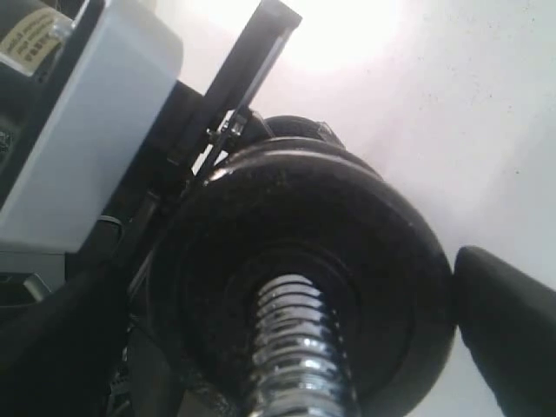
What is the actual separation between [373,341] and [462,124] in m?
0.197

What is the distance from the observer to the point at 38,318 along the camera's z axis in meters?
0.078

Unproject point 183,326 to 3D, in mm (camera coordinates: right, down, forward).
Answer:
(-22, 32, 101)

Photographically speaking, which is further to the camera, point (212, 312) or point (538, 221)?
point (538, 221)

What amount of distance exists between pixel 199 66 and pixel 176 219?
61.4 centimetres

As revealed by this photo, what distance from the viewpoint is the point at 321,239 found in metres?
0.096

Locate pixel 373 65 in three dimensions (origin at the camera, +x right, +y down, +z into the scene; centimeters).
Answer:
(7.5, -9.5, 33.4)

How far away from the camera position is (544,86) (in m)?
0.223

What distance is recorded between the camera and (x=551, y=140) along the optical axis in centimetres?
21.6

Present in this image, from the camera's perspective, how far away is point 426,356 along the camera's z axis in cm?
10.2

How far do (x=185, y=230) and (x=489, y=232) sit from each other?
7.70 inches

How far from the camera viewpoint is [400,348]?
10.2 centimetres

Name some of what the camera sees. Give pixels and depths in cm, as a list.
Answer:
- plate [381, 252]: 9.6 cm

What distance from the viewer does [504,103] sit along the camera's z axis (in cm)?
24.0

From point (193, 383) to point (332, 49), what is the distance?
33.5 centimetres

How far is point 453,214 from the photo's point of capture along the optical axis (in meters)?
0.255

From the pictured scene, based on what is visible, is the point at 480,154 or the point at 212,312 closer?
the point at 212,312
